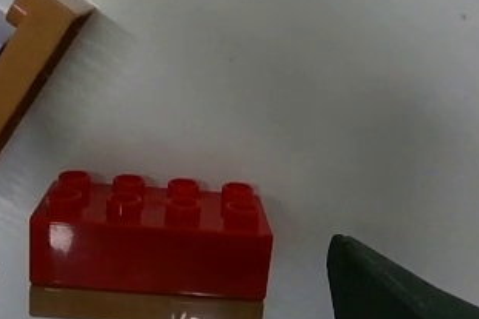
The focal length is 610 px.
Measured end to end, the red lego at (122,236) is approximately 0.062m.
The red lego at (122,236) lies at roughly 0.156m from the camera.
